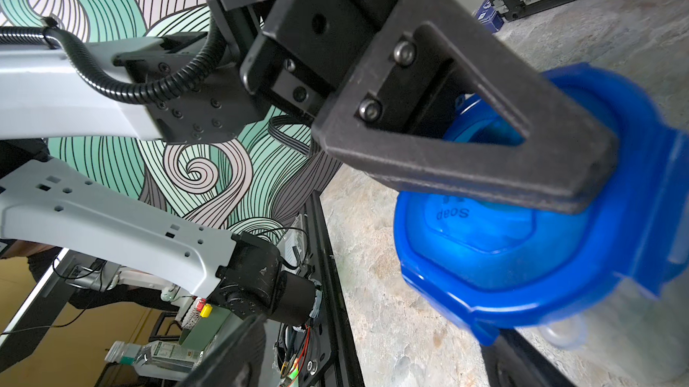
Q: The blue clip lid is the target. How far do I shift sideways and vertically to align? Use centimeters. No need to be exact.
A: 4 cm to the right, 3 cm up
